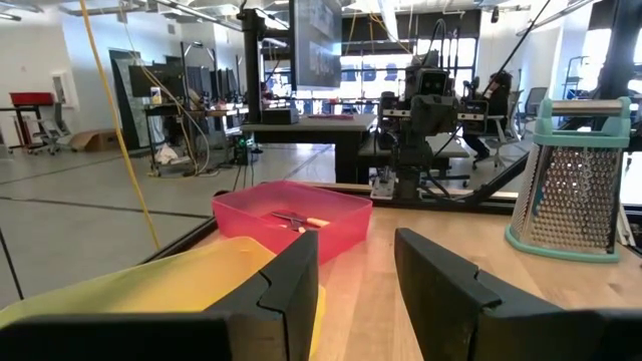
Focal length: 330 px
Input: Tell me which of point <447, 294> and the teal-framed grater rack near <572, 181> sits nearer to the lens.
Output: point <447, 294>
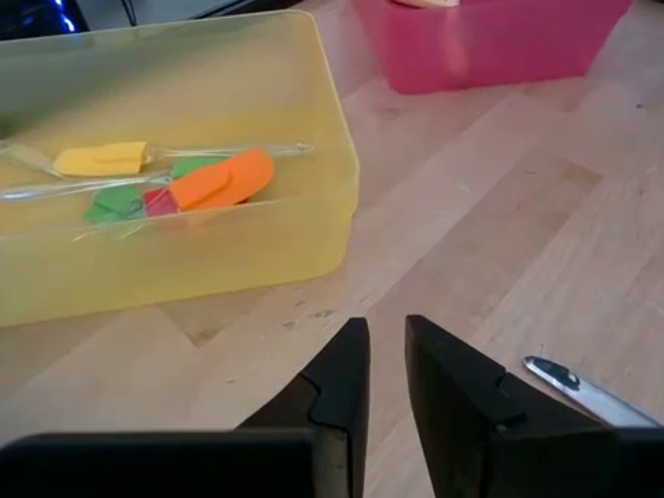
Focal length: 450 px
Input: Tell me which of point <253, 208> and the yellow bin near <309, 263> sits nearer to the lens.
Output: point <253, 208>
